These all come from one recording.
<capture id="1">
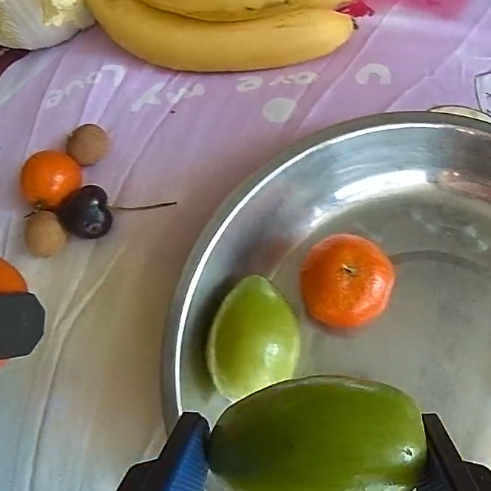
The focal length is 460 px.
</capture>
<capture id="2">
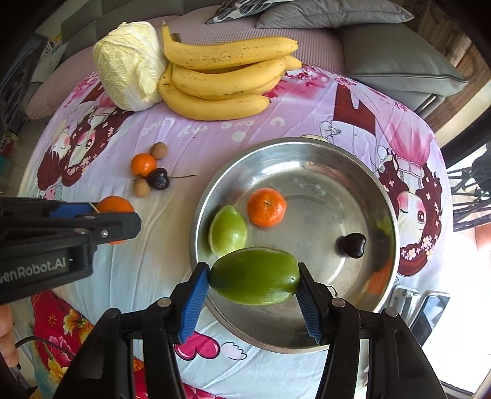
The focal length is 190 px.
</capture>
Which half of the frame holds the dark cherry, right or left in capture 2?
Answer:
left
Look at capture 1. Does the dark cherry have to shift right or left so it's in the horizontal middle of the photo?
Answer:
right
